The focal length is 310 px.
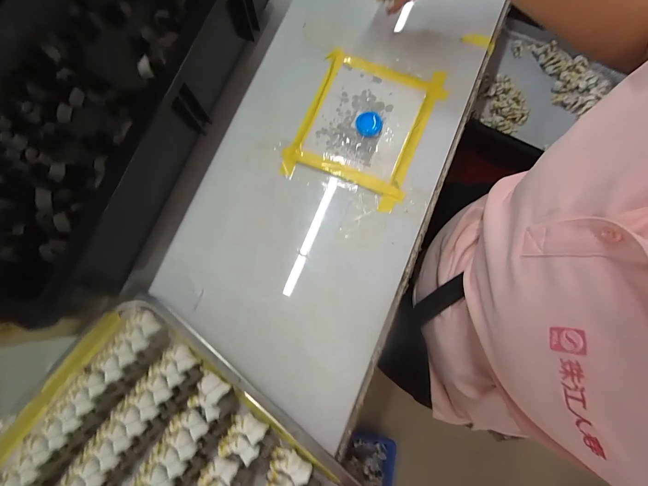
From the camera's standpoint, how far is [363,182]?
34.5cm

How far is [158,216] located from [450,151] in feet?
1.105

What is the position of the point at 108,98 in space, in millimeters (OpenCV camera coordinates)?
(-240, -160, 342)

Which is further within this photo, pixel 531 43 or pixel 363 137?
pixel 531 43

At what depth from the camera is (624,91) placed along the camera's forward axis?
0.227 meters

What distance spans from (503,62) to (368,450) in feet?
3.628

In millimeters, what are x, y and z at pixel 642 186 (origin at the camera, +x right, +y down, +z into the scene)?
(189, -33, 182)

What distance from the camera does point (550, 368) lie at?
7.93 inches

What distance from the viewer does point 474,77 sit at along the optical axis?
367mm

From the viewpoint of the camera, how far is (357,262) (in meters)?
0.340

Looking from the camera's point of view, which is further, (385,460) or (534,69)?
(385,460)

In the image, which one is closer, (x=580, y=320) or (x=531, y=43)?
(x=580, y=320)

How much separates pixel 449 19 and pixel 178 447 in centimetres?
55.2

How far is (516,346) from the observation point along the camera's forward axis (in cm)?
23.0

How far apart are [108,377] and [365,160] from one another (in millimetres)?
341

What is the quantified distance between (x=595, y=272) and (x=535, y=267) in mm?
38

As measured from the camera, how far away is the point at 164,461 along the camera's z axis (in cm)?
27.9

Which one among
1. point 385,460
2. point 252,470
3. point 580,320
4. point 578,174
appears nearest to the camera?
point 580,320

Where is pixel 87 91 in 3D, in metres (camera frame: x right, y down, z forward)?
(-0.267, -0.171, 0.346)

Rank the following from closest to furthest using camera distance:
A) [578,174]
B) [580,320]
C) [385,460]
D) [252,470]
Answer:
[580,320] < [578,174] < [252,470] < [385,460]

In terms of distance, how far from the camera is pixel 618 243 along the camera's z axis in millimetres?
182

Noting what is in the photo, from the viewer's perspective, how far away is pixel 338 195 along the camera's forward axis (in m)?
0.345

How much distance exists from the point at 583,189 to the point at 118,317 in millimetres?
418
